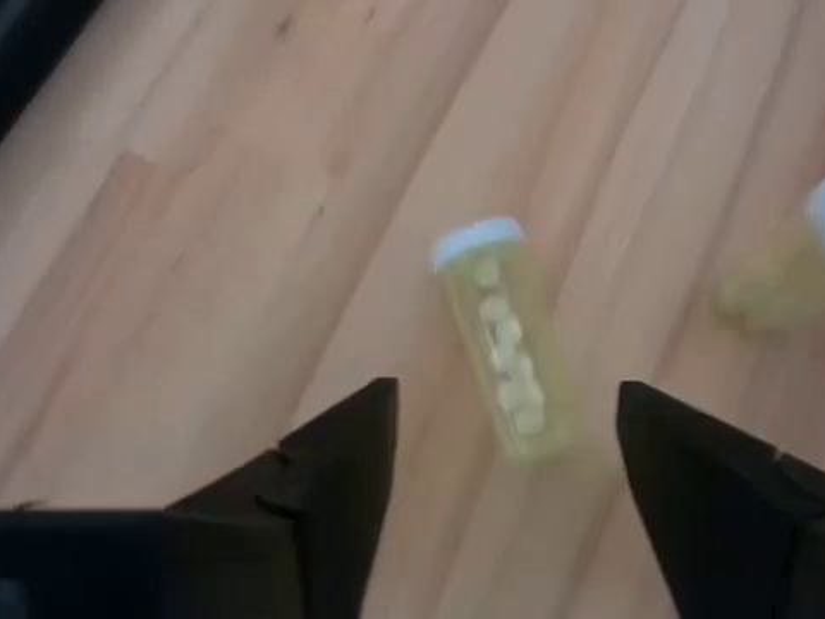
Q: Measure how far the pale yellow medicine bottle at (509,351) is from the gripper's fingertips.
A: 5.0 centimeters
